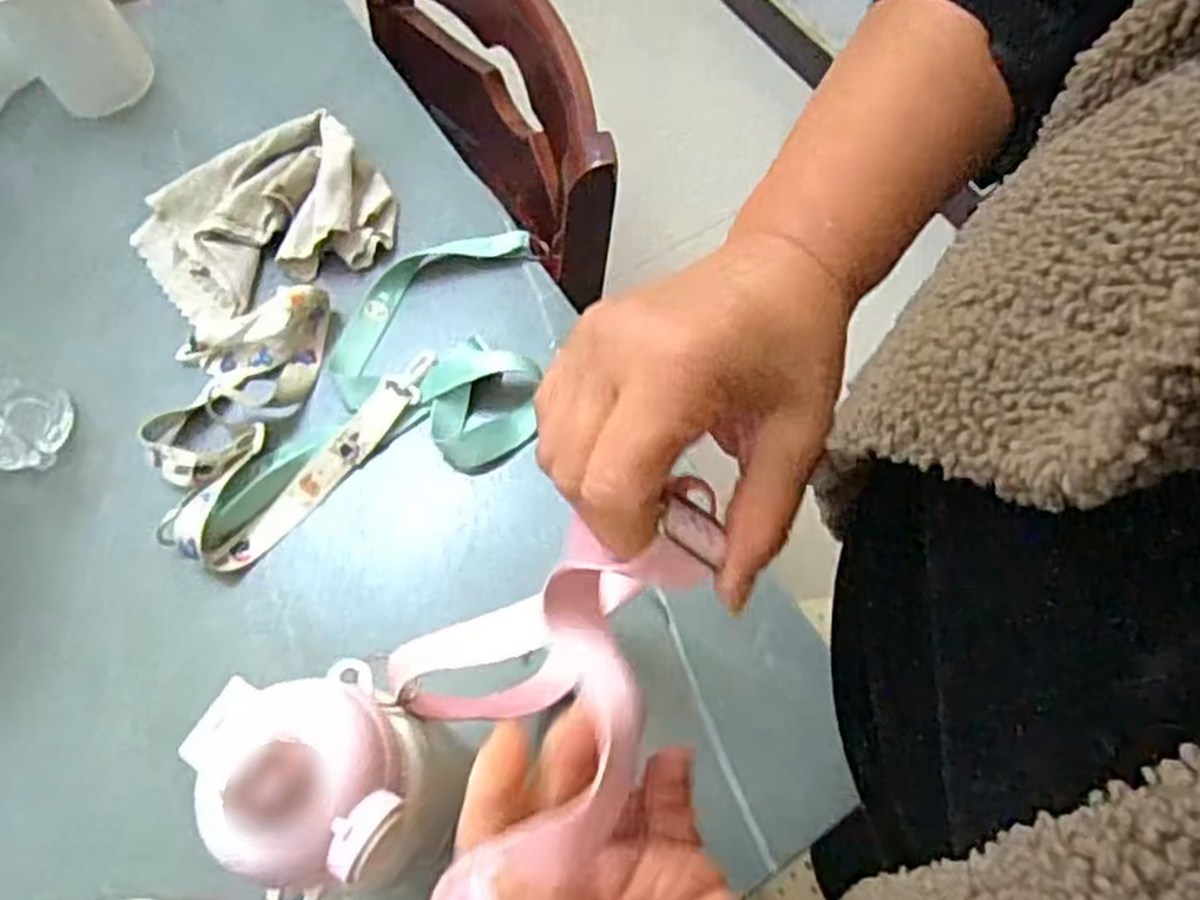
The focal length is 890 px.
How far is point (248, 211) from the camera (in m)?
0.671
